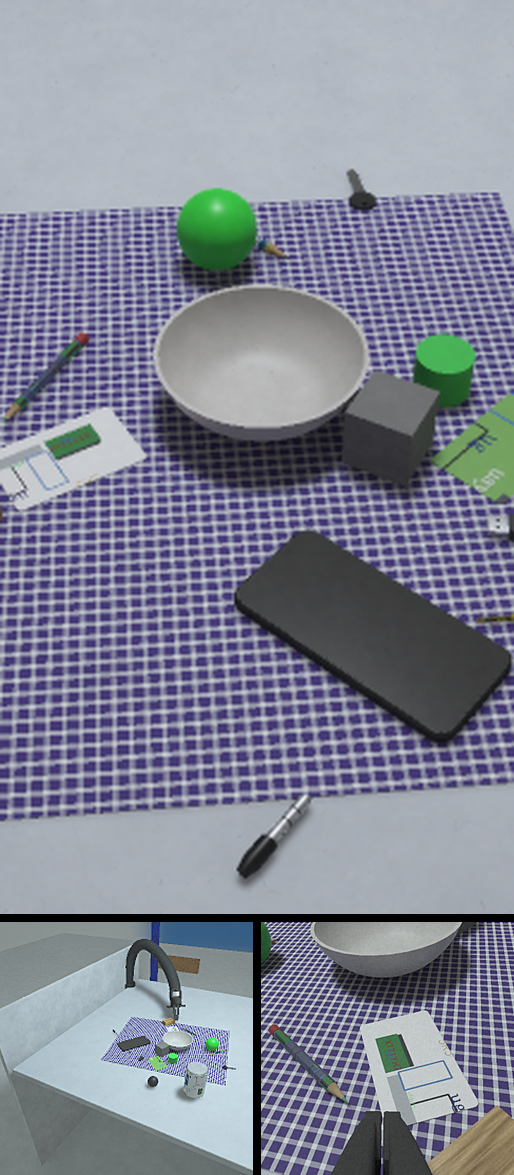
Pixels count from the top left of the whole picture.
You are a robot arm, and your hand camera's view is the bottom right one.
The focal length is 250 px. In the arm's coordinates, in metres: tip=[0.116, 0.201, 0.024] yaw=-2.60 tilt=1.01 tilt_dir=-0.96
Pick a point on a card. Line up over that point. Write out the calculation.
Card: pixel (415, 1069)
Where the gripper would land, going straight down: (388, 1150)
Gap right in the picture ≈ 0.017 m
Gap up in the picture ≈ 0.049 m
Picture right, in the arm's axes = (cos(yaw), sin(yaw)) = (cos(-2.60), sin(-2.60)) = (-0.857, -0.516)
Picture up, in the arm's axes = (-sin(yaw), cos(yaw)) = (0.516, -0.857)
Move = gap right × picture right + gap up × picture up = 0.017 × (-0.857, -0.516) + 0.049 × (0.516, -0.857) = (0.011, -0.051) m
Target = tip + move = (0.116, 0.201) + (0.011, -0.051) = (0.127, 0.150) m
Length of the move = √(0.011² + (-0.051)²) = 0.052 m
Lined up before the move (within 0.02 m)? 0.052 ≥ 0.02, so no
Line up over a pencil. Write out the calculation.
Pencil: pixel (307, 1062)
Where the gripper would land, going straight down: (388, 1150)
Gap right in the picture ≈ -0.052 m
Gap up in the picture ≈ 0.055 m
Picture right, in the arm's axes = (cos(yaw), sin(yaw)) = (cos(-2.60), sin(-2.60)) = (-0.857, -0.516)
Picture up, in the arm's axes = (-sin(yaw), cos(yaw)) = (0.516, -0.857)
Move = gap right × picture right + gap up × picture up = -0.052 × (-0.857, -0.516) + 0.055 × (0.516, -0.857) = (0.073, -0.020) m
Target = tip + move = (0.116, 0.201) + (0.073, -0.020) = (0.189, 0.181) m
Length of the move = √(0.073² + (-0.020)²) = 0.076 m
Lined up before the move (within 0.02 m)? 0.076 ≥ 0.02, so no
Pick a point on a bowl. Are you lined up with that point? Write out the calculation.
Bowl: pixel (383, 942)
Where the gripper would land, going straight down: (388, 1150)
Gap right in the picture ≈ -0.005 m
Gap up in the picture ≈ 0.215 m
Picture right, in the arm's axes = (cos(yaw), sin(yaw)) = (cos(-2.60), sin(-2.60)) = (-0.857, -0.516)
Picture up, in the arm's axes = (-sin(yaw), cos(yaw)) = (0.516, -0.857)
Move = gap right × picture right + gap up × picture up = -0.005 × (-0.857, -0.516) + 0.215 × (0.516, -0.857) = (0.115, -0.182) m
Target = tip + move = (0.116, 0.201) + (0.115, -0.182) = (0.231, 0.019) m
Length of the move = √(0.115² + (-0.182)²) = 0.215 m
Lined up (within 0.02 m)? 0.215 ≥ 0.02, so no
